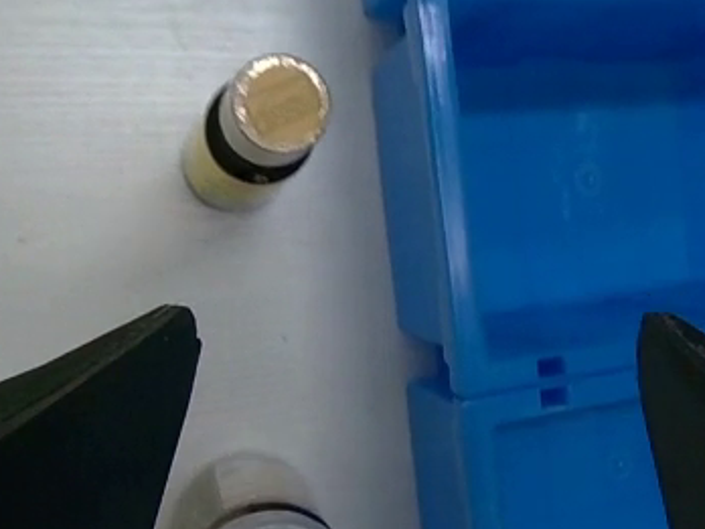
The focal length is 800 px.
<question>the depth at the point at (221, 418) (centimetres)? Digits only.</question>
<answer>36.7</answer>
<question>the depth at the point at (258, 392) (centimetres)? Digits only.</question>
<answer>37.0</answer>
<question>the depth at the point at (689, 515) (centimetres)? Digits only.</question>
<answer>11.3</answer>
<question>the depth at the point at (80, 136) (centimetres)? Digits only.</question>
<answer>35.2</answer>
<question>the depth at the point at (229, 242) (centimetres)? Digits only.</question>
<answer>36.7</answer>
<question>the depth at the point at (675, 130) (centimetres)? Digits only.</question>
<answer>41.7</answer>
